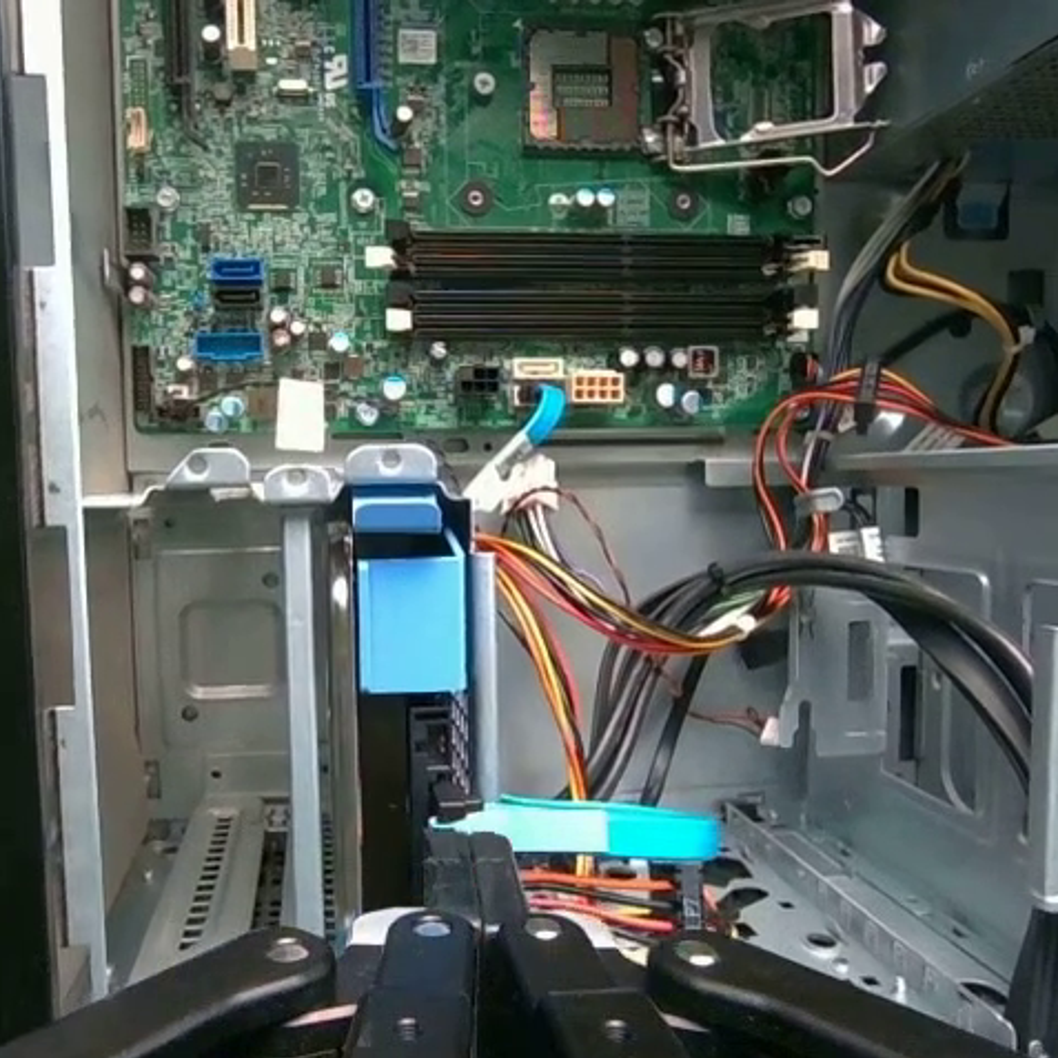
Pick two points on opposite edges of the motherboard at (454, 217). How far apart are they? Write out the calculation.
Actual span: about 24.6 cm
Endpoints: (125, 217), (810, 217)
Apparent span = 810 - 125 = 685 px
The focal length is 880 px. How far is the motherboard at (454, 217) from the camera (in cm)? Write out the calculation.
Distance from the camera = focal length * actual span / apparent span = 880 * 24.6 / 685 = 31.6 cm
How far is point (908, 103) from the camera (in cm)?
28.3
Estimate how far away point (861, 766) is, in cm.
30.6
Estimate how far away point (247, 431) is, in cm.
30.8
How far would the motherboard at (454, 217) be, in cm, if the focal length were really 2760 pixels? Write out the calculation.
Distance from the camera = focal length * actual span / apparent span = 2760 * 24.6 / 685 = 99.1 cm
